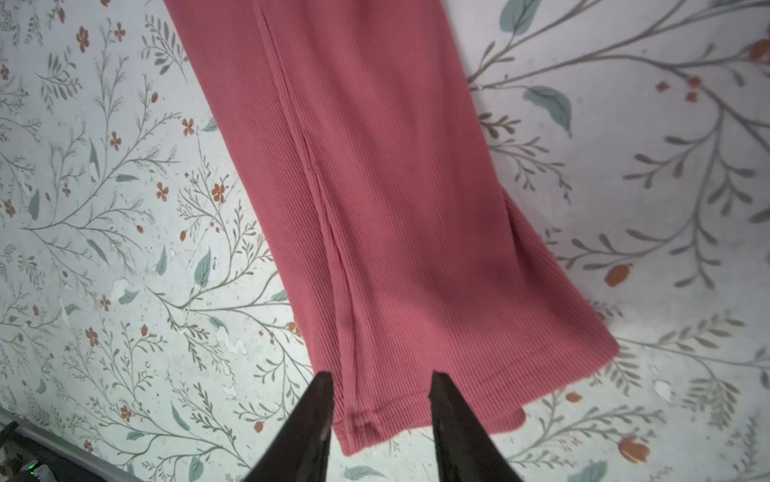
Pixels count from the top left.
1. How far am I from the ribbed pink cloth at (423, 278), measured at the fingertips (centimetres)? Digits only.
5.7
